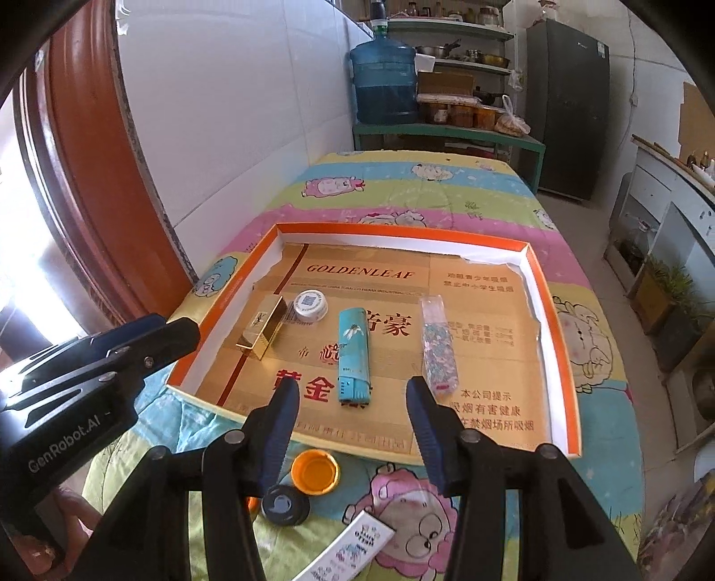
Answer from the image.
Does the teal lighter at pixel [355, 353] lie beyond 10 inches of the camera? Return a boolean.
false
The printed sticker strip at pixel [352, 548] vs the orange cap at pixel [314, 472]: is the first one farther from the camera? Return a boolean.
false
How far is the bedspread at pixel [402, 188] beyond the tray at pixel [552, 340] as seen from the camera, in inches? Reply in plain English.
10 inches, approximately.
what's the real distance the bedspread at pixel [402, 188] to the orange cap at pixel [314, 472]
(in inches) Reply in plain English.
Roughly 17 inches in a straight line.
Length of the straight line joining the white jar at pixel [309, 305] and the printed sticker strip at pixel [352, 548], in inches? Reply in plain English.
Roughly 8 inches in a straight line.
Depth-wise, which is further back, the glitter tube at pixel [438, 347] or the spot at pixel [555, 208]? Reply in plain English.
Probably the spot at pixel [555, 208].
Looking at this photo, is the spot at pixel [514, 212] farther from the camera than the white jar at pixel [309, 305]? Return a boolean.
true
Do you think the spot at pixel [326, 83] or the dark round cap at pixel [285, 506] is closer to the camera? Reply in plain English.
The dark round cap at pixel [285, 506] is in front.
